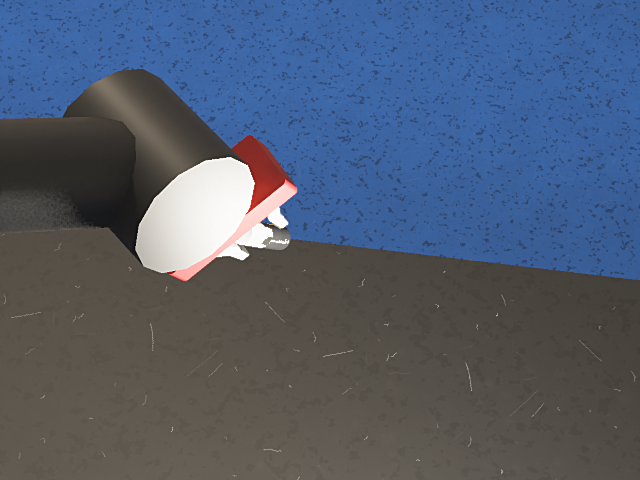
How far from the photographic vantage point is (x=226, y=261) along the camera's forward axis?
6.309ft

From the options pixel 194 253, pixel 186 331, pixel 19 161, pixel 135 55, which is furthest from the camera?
pixel 135 55

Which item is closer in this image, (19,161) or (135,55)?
(19,161)

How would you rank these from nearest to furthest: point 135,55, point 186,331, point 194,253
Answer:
1. point 194,253
2. point 186,331
3. point 135,55

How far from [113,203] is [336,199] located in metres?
1.774

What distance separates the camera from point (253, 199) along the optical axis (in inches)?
52.75

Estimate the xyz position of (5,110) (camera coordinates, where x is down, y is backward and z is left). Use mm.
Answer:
(-197, -3080, 479)

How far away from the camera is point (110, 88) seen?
1.228 metres

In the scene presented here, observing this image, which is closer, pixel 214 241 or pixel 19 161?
pixel 19 161

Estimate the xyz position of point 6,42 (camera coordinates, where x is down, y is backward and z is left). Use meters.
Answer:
(-0.310, -3.178, 0.493)

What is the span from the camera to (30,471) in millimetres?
1765

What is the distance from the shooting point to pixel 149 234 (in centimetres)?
120.0

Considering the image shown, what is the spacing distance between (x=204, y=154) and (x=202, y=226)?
5.5 centimetres

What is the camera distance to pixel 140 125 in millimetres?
1208

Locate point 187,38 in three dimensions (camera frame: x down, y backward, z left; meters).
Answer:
(-0.317, -3.185, 0.209)

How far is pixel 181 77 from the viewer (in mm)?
3128

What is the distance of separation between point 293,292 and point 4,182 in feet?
2.537

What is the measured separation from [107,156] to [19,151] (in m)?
0.057

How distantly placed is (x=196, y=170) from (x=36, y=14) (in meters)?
2.091

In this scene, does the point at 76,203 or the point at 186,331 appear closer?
the point at 76,203

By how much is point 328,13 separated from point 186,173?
206.6 cm

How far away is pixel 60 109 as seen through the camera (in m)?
3.082

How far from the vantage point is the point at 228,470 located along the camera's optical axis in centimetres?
176.6
